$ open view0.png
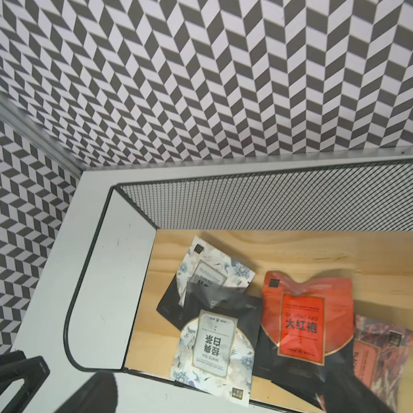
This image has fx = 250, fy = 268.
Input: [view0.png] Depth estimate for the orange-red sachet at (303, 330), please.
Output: It's about 21.6 cm away.
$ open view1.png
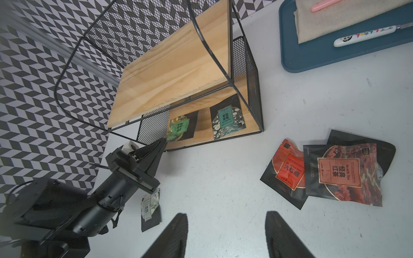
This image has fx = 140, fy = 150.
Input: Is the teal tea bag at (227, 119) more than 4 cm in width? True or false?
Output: True.
